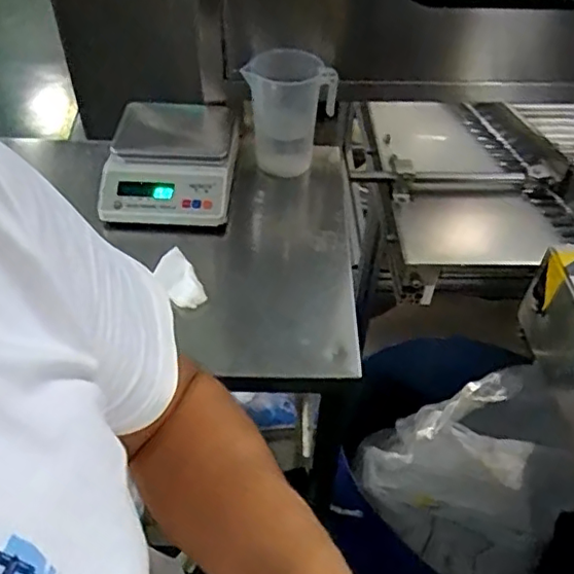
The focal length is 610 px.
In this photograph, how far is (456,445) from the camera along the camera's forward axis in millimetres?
886

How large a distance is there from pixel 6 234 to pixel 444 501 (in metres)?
0.90

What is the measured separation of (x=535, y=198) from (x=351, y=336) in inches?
18.19

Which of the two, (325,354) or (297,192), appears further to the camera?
(297,192)

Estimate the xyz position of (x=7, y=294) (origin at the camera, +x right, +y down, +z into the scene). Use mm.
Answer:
(-116, 3, 253)

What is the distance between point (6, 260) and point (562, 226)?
935 mm

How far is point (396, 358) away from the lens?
1275 millimetres

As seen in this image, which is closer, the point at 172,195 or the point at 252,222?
the point at 172,195

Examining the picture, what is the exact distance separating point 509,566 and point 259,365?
79.8 centimetres

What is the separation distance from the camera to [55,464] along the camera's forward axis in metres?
0.25

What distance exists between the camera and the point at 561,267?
0.85 meters

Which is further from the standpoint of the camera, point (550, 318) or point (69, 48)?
point (69, 48)

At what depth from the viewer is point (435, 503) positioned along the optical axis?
100.0 cm

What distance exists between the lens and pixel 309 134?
97.6cm

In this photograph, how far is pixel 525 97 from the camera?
1.08m

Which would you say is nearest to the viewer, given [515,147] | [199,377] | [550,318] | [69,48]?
[199,377]

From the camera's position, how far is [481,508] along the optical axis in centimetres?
96.7

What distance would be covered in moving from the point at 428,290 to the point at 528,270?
0.498ft

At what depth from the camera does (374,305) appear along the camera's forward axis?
1345mm

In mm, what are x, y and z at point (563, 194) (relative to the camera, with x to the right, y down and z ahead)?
(464, -155, 1026)

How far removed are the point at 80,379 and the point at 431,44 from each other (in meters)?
1.06

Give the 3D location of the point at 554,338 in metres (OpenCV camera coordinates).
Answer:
(0.447, 0.087, 1.018)

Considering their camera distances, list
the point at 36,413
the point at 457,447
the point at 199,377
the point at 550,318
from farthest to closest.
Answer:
1. the point at 550,318
2. the point at 457,447
3. the point at 199,377
4. the point at 36,413
